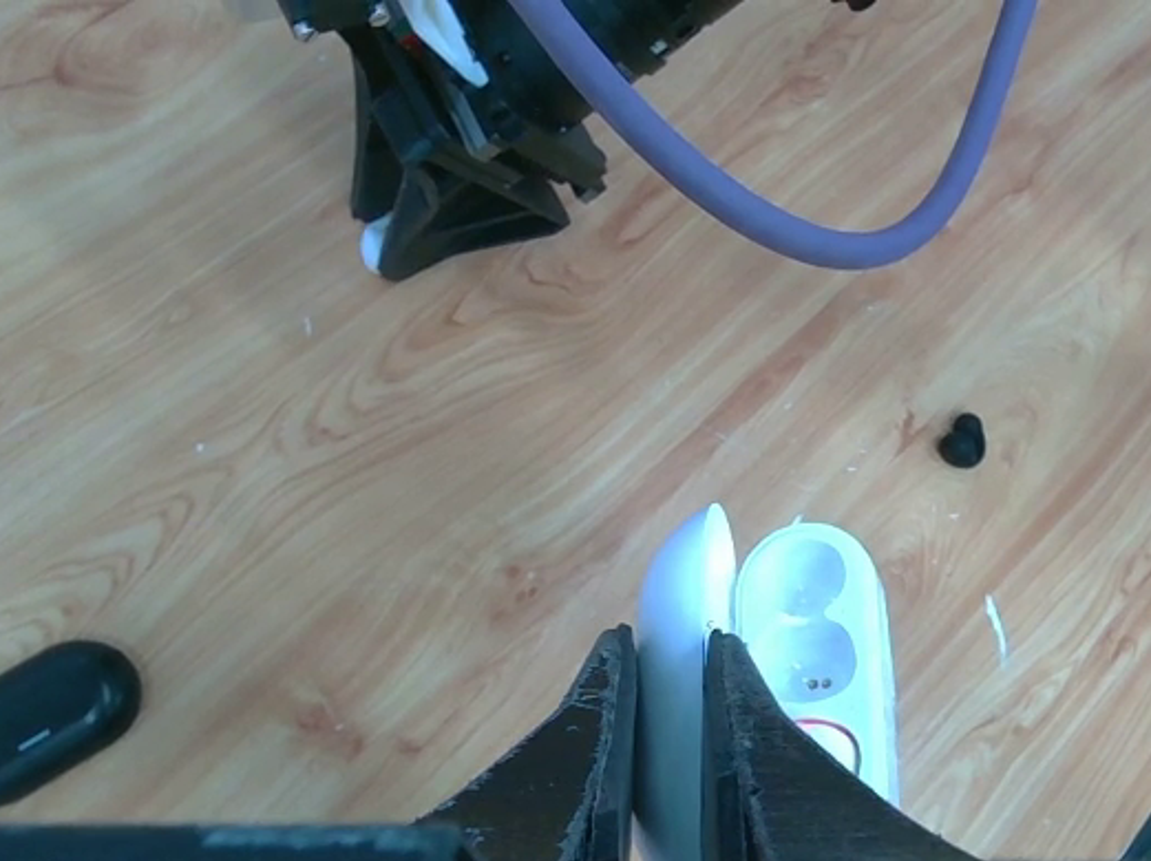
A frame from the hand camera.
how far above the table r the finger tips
I'd estimate 0.239 m.
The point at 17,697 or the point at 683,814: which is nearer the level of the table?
It's the point at 17,697.
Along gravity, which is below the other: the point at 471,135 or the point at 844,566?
The point at 471,135 is lower.
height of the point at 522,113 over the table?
It's 0.129 m up.
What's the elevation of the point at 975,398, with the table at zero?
It's 0.000 m up.
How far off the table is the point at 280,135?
It's 0.000 m up.
